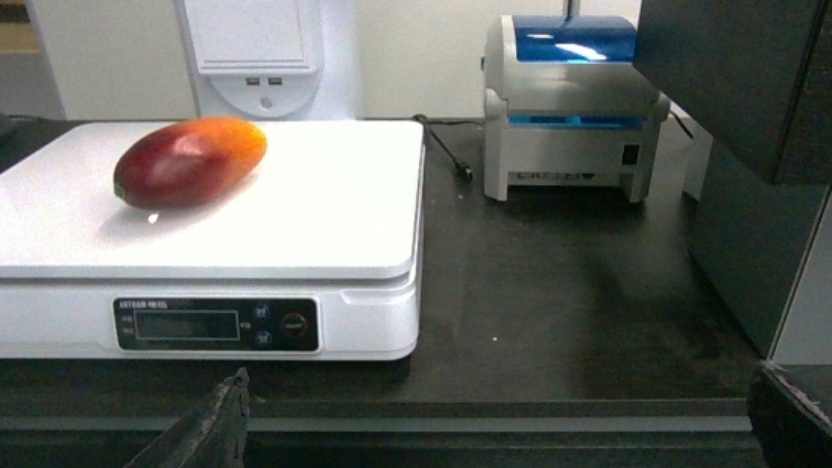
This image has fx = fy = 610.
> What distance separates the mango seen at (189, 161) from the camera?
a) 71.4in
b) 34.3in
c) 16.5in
c) 16.5in
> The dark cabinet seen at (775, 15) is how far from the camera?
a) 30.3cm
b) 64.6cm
a) 30.3cm
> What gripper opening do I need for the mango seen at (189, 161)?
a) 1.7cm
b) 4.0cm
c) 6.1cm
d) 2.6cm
c) 6.1cm
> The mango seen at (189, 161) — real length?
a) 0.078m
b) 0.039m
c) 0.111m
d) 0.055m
c) 0.111m
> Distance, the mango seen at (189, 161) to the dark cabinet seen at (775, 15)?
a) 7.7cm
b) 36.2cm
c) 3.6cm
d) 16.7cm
b) 36.2cm
